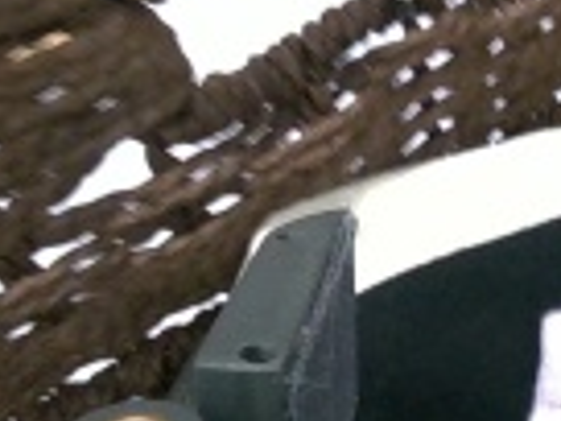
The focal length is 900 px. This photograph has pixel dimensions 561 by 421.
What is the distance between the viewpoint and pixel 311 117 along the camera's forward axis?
162 mm

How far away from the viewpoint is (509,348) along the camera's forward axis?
0.147 meters

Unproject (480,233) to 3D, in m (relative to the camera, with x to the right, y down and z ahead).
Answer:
(0.037, 0.004, 0.162)

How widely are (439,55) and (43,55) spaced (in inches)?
2.77

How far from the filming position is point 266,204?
16.8cm

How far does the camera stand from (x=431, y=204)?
169 mm

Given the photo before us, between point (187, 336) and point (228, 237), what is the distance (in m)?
0.035

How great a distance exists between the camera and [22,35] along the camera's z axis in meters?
0.133

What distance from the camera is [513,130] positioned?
19.0cm

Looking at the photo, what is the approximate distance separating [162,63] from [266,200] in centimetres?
3.4

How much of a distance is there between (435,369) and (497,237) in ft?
0.090

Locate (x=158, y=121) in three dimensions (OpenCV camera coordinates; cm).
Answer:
(-1.9, -1.4, 15.1)

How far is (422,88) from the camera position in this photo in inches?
6.61

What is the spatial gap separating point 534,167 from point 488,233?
1.7cm

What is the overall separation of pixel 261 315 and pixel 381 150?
0.315 ft

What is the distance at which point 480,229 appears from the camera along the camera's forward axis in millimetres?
163

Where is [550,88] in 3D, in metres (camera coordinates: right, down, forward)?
(0.059, -0.027, 0.188)

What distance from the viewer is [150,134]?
15.2 centimetres
